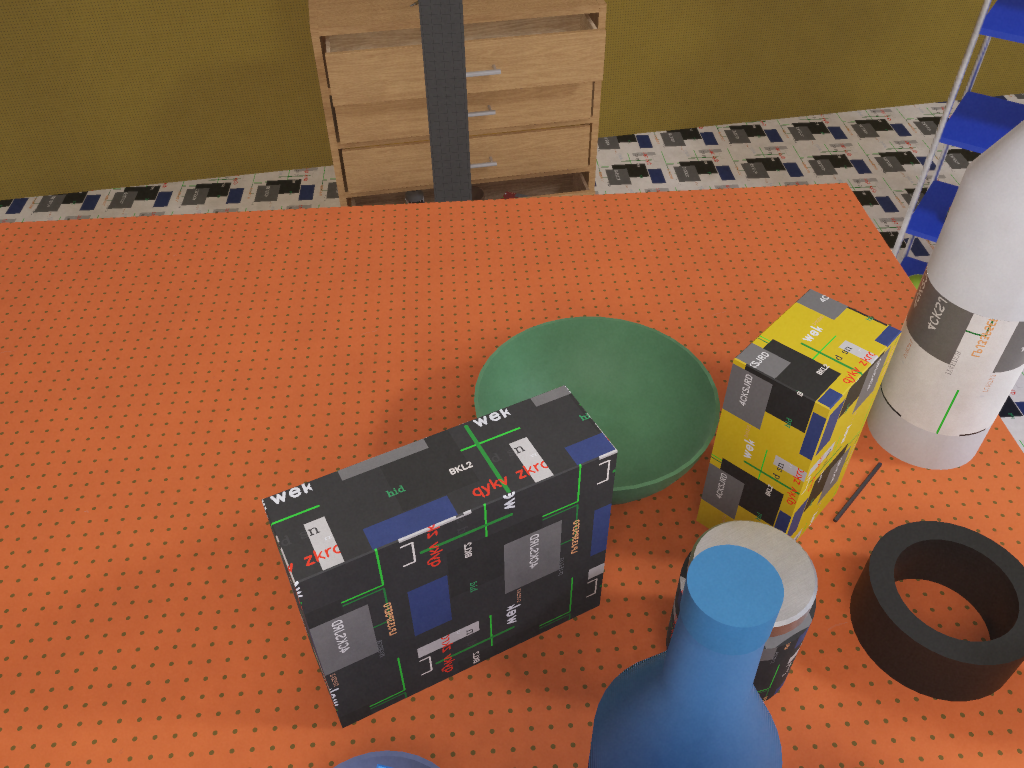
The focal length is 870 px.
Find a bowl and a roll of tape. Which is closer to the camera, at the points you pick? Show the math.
Bowl: at (616, 390), depth ≈ 73.8 cm
Roll of tape: at (919, 644), depth ≈ 53.2 cm
Compare the depths: 53.2 < 73.8
Closer to the camera: roll of tape
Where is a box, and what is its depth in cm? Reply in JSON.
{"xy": [795, 414], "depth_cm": 52.9}
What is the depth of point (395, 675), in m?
0.534
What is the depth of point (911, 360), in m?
0.650
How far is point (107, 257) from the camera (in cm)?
90.6
